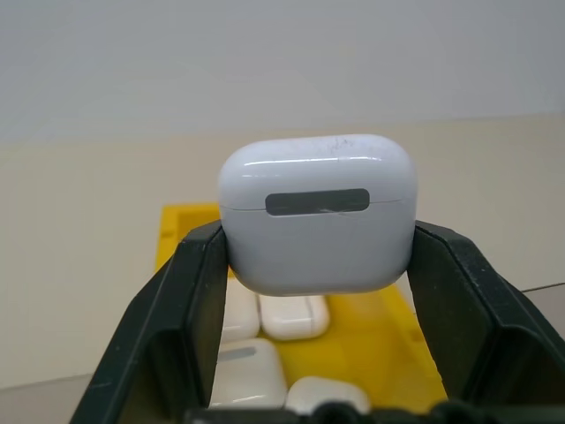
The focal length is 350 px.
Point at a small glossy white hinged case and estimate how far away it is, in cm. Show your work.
Location: (319, 209)
Edge pixels: (222, 221), (415, 209)
Apparent size = √((415 − 222)² + (221 − 209)²) = 193 px
Real size ≈ 4.7 cm
Depth = focal length × real size ÷ apparent size = 350 × 4.7 ÷ 193 = 8.5 cm
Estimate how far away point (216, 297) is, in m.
0.080
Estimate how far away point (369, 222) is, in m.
0.083
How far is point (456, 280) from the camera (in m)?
0.068
